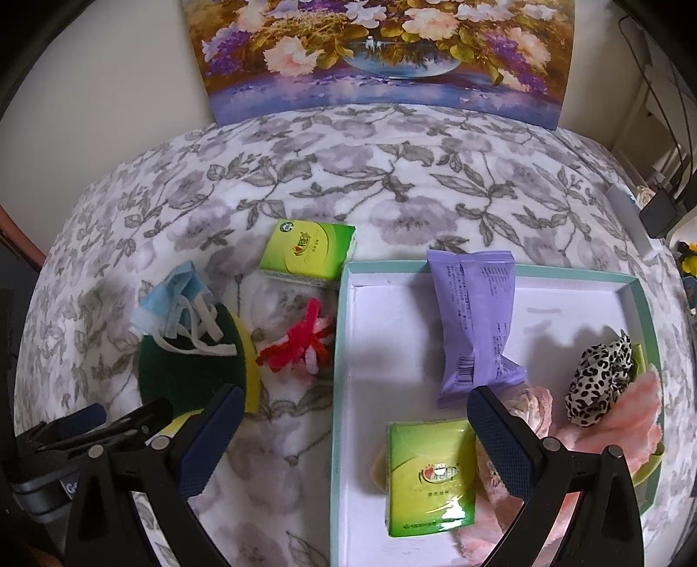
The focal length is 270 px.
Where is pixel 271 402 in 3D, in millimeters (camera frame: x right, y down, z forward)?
(-57, 66, 171)

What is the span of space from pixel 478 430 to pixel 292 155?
1.047ft

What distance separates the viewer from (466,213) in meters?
0.222

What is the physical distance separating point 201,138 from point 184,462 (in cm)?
48.6

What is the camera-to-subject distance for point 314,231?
0.638 feet

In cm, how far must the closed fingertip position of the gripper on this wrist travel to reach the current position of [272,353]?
5.9

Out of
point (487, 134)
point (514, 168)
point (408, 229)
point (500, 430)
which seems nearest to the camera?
point (500, 430)

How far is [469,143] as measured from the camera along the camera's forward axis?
262mm

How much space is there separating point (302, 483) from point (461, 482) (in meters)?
0.102

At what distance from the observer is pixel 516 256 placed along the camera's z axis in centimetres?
20.2

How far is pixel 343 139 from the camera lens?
0.281 m

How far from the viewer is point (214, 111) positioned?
1.041ft

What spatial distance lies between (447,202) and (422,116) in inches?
7.24

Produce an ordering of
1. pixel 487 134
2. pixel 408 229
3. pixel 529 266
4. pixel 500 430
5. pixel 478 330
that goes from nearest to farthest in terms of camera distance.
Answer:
1. pixel 500 430
2. pixel 478 330
3. pixel 529 266
4. pixel 408 229
5. pixel 487 134

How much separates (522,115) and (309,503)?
56.5cm

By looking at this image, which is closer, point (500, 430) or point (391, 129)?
point (500, 430)

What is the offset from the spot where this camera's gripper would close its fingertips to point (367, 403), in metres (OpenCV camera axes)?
(0.008, 0.025, 0.035)

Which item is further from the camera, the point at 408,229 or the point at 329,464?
the point at 408,229

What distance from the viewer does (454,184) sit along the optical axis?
0.238 meters

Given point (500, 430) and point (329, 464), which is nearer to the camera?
point (500, 430)

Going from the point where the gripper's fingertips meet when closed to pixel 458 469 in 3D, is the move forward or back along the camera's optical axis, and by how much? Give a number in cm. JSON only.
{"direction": "back", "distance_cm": 2.1}

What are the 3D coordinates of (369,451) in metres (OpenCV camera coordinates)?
(0.010, 0.091, 0.152)

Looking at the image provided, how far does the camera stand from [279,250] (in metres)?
0.191

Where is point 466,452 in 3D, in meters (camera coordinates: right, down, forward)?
(0.057, 0.073, 0.112)

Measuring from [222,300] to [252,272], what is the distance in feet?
0.114

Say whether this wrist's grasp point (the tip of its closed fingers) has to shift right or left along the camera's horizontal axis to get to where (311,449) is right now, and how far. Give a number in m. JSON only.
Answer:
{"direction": "left", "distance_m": 0.028}

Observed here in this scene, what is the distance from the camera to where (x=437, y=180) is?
0.790ft
